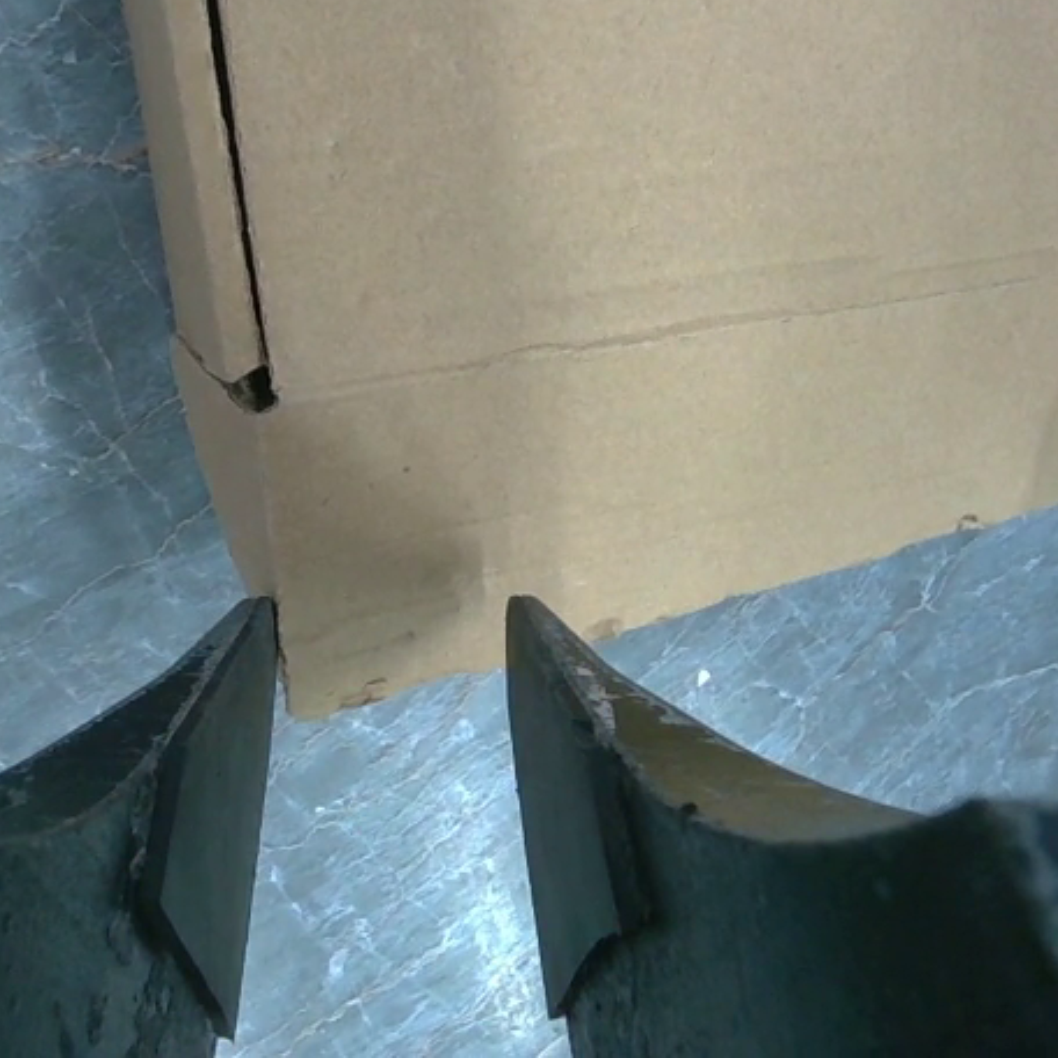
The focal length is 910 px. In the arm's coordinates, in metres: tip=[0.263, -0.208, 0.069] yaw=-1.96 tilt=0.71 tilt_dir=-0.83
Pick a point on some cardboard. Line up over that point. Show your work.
Cardboard: at (629, 286)
Spot straight below the gripper: (379, 616)
Error right in the image ≈ 0.040 m
Error up in the image ≈ 0.052 m
Image right, in the arm's axes = (cos(yaw), sin(yaw)) = (cos(-1.96), sin(-1.96)) = (-0.379, -0.925)
Image up, in the arm's axes = (-sin(yaw), cos(yaw)) = (0.925, -0.379)
Move = error right × image right + error up × image up = 0.040 × (-0.379, -0.925) + 0.052 × (0.925, -0.379) = (0.033, -0.057) m
New position = tip + move = (0.263, -0.208) + (0.033, -0.057) = (0.296, -0.265) m
Length of the move = √(0.033² + (-0.057)²) = 0.066 m
Lined up to begin with (within 0.02 m)? 0.066 ≥ 0.02, so no
